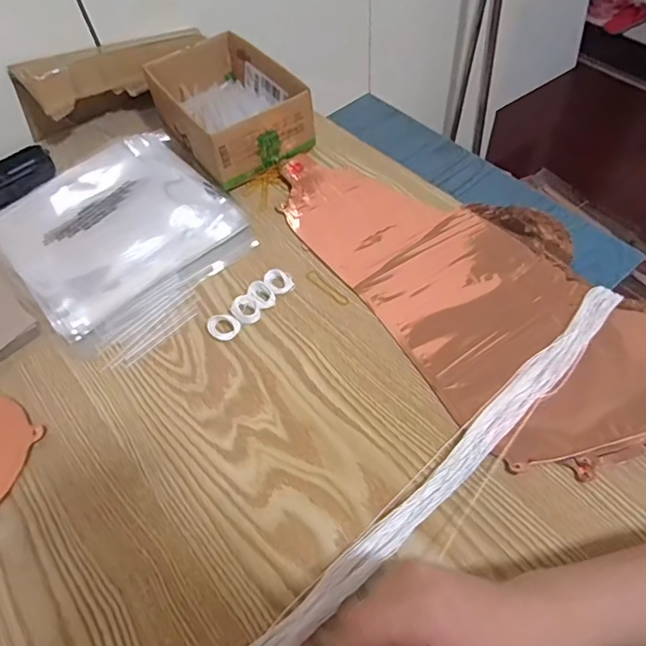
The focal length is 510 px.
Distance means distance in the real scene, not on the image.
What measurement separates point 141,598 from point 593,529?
1.030ft

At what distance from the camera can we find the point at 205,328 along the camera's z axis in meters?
0.465

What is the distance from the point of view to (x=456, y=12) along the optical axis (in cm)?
106.0

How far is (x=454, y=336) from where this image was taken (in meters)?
0.440

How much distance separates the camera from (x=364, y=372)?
429mm

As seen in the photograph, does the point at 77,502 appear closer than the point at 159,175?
Yes

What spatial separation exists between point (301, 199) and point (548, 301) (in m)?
0.269

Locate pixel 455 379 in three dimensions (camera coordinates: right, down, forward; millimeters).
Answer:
(110, 47, 420)

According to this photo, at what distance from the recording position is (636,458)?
37.2 centimetres

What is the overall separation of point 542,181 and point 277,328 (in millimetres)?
627

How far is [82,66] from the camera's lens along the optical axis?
0.600 m

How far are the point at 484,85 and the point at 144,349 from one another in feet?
3.317

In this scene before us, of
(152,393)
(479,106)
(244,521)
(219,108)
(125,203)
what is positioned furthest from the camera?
(479,106)

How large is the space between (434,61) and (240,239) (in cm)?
87.5

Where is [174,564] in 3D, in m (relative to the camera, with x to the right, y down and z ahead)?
(-0.104, 0.169, 0.355)

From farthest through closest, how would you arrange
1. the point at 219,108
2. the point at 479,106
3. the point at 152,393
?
1. the point at 479,106
2. the point at 219,108
3. the point at 152,393

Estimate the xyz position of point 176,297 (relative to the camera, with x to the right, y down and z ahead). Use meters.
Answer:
(-0.141, -0.025, 0.487)

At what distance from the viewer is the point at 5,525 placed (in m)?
0.377

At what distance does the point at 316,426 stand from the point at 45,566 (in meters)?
0.217

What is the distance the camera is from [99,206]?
55.4 centimetres

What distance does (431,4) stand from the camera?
3.461 feet

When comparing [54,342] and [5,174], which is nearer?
[54,342]

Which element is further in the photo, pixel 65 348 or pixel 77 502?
pixel 65 348
